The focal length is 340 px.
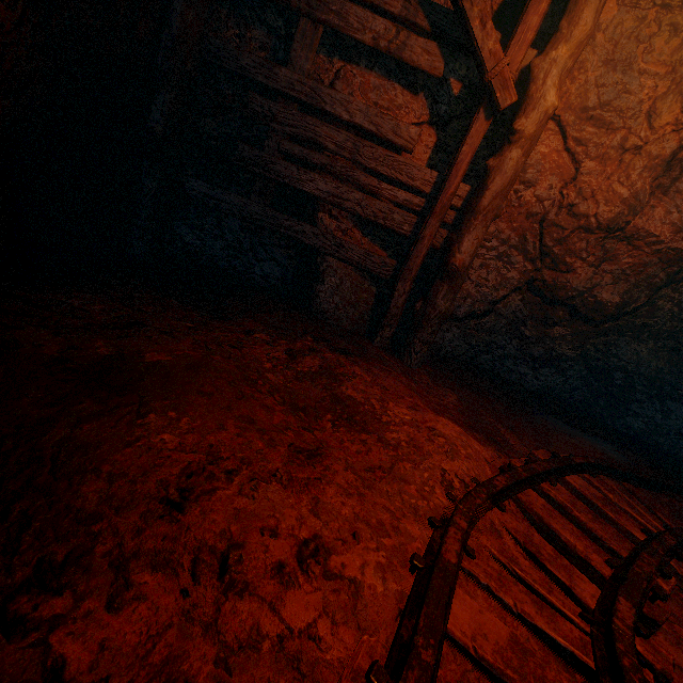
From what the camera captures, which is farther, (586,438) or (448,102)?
(586,438)

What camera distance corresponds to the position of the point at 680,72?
11.2 feet

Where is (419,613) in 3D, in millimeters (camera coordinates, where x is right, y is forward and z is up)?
(266, 1160, -923)

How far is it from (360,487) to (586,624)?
1128 millimetres

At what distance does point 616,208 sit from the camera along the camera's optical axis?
384cm

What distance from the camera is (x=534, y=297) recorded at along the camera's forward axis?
4770 millimetres

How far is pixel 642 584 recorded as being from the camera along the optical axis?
69.0 inches

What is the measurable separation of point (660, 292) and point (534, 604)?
4.74 m

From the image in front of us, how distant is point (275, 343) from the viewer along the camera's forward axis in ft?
9.62

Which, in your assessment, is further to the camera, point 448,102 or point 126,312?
point 448,102

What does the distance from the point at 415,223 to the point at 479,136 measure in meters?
1.00

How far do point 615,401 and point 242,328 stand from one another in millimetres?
5535

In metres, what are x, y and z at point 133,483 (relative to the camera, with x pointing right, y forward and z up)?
(-0.75, 1.24, -0.52)

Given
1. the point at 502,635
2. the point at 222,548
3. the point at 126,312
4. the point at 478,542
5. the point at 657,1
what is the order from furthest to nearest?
the point at 657,1
the point at 126,312
the point at 478,542
the point at 502,635
the point at 222,548

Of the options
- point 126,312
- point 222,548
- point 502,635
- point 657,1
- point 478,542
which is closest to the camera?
point 222,548

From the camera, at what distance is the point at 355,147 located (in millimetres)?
3672

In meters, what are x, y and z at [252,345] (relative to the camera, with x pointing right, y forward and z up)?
(-0.71, 2.72, -0.03)

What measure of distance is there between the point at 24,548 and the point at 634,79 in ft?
19.1

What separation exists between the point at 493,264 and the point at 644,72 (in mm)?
2314

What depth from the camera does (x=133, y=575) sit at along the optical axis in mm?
1026

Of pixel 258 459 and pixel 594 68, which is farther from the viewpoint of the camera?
pixel 594 68

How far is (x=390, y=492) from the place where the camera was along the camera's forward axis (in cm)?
180

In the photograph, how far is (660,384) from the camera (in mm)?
4926
